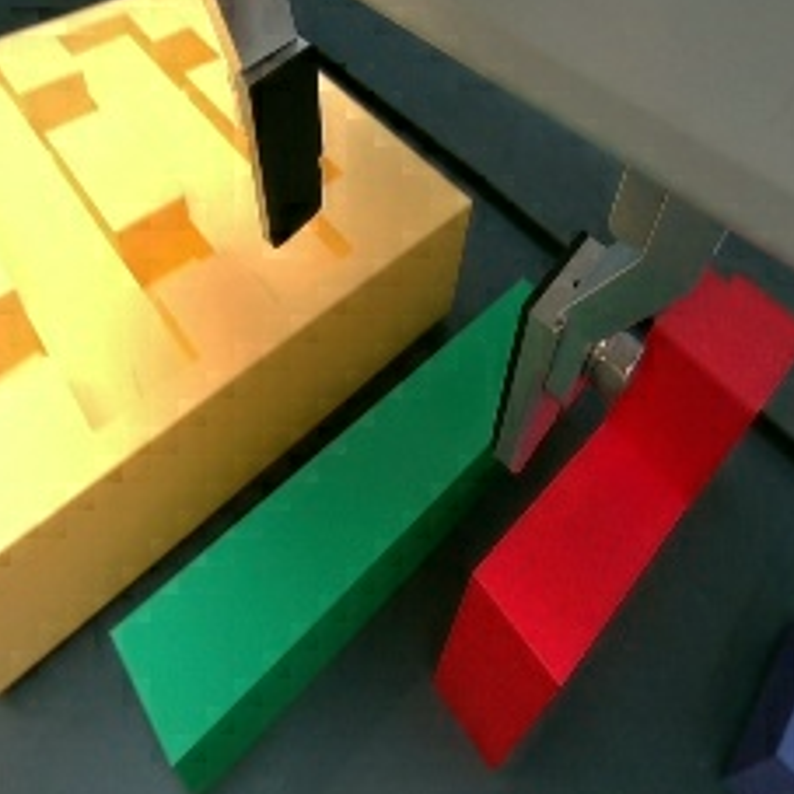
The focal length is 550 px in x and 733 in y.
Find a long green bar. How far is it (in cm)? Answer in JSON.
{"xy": [222, 652], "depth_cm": 16.1}
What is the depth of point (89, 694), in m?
0.188
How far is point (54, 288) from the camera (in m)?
0.216
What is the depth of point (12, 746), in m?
0.179
